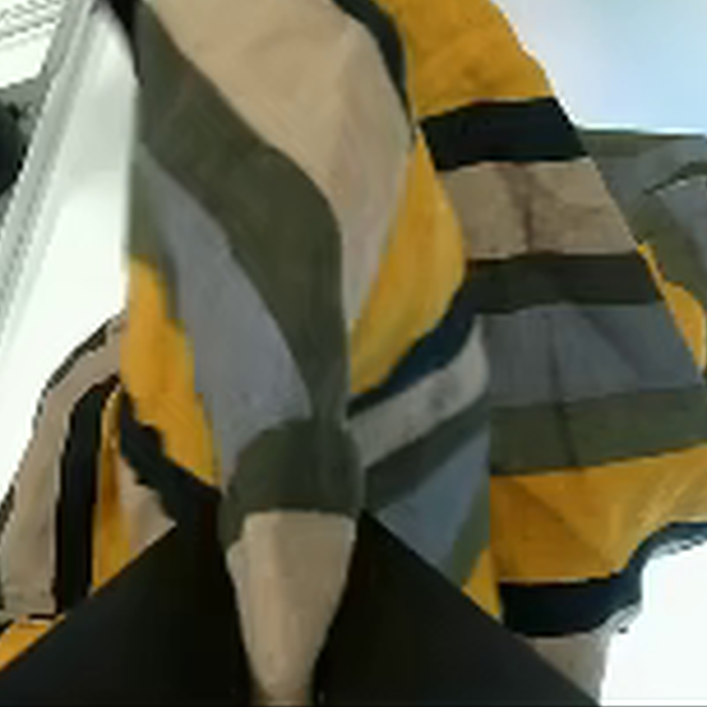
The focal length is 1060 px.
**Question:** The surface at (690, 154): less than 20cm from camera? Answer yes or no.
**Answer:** no

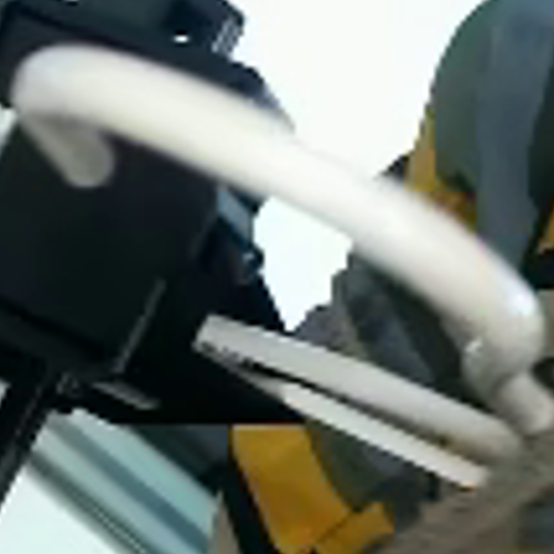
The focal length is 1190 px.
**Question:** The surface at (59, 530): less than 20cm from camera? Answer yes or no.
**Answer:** no

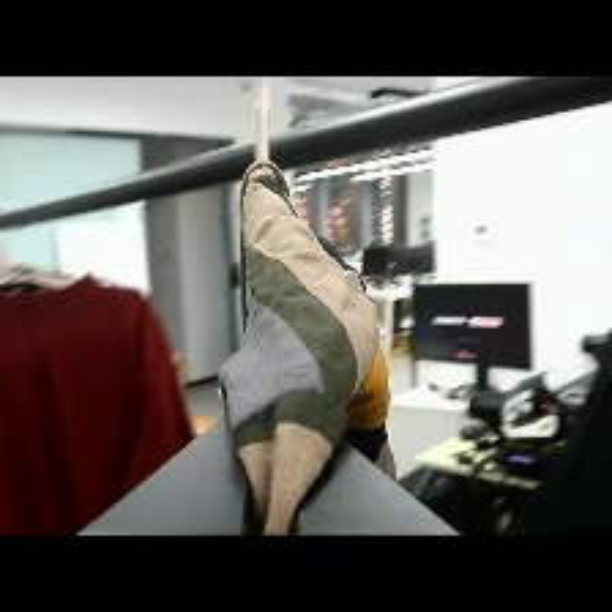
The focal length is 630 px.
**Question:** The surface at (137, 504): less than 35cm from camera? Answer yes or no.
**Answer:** yes

